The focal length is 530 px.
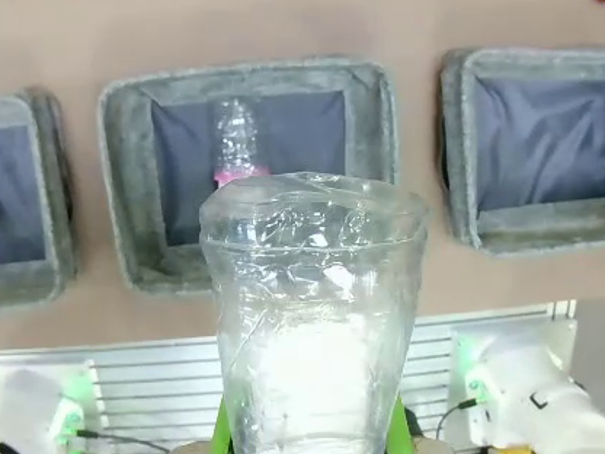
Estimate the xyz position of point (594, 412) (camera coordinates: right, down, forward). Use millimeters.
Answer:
(401, 242, 611)

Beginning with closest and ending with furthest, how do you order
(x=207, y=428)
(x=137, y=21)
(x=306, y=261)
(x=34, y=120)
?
1. (x=306, y=261)
2. (x=34, y=120)
3. (x=137, y=21)
4. (x=207, y=428)

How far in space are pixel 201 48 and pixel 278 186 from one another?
475 millimetres

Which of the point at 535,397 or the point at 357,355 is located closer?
the point at 357,355

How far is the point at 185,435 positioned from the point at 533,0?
2.700ft

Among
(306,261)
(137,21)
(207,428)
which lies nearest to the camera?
(306,261)

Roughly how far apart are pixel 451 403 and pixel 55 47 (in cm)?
80.5

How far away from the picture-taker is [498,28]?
567 mm

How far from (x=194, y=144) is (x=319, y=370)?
1.602 ft

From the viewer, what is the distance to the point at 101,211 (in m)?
0.572

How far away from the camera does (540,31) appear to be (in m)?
0.572

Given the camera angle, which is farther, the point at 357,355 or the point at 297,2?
the point at 297,2

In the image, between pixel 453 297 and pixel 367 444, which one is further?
pixel 453 297

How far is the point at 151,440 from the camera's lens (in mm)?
807

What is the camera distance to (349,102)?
0.564 meters

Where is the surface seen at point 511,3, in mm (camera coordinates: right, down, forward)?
(250, -270, 561)

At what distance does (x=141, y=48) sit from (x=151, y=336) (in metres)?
0.339

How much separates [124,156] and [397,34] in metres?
0.328

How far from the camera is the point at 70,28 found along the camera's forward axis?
51.8 centimetres

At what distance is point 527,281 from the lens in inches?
25.66

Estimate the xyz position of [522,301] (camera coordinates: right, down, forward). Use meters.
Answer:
(0.295, 0.095, 0.658)

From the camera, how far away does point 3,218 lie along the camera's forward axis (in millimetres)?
554

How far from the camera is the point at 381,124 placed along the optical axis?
52.8cm
